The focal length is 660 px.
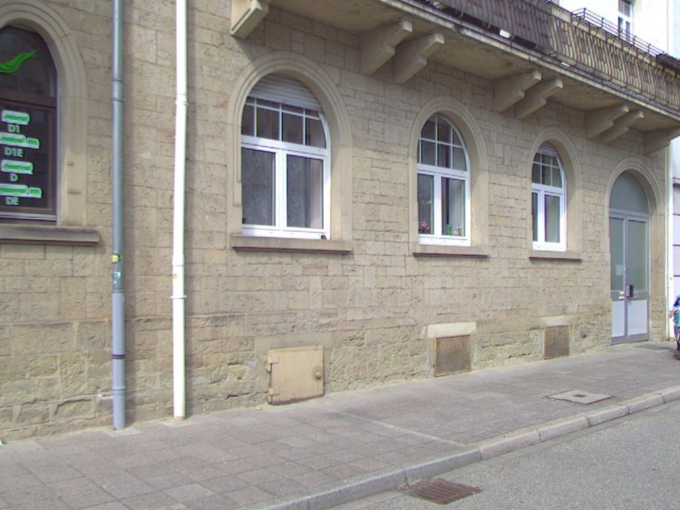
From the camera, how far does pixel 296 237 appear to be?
7695 millimetres

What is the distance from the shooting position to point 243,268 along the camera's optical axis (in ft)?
23.7

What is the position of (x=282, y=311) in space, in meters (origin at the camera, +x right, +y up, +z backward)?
(-0.67, -0.63, -7.52)

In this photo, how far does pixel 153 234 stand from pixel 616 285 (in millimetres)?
10629

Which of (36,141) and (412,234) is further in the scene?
(412,234)

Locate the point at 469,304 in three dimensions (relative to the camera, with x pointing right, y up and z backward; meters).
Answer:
(1.93, -0.73, -9.97)

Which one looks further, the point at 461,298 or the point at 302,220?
the point at 461,298

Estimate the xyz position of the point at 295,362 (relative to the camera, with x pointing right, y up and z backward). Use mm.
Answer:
(-518, -1205, -7603)

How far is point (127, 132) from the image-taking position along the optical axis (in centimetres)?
634

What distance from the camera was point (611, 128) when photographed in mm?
12968

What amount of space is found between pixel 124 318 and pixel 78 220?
0.97 metres

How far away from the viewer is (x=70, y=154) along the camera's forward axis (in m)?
5.95

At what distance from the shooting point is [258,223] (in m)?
7.72

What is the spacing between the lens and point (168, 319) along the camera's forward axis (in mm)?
6547

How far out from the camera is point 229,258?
7.11 metres

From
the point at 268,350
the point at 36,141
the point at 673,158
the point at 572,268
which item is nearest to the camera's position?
the point at 36,141

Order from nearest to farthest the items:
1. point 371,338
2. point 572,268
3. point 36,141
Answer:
point 36,141 < point 371,338 < point 572,268

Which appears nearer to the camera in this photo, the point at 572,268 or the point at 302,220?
the point at 302,220

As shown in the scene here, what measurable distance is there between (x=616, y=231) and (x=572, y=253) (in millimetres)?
2390

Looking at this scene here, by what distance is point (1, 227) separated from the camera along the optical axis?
5.47 m

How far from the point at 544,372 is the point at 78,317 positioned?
274 inches

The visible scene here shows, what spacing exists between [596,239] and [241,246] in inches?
321

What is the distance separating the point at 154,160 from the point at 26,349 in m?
2.13
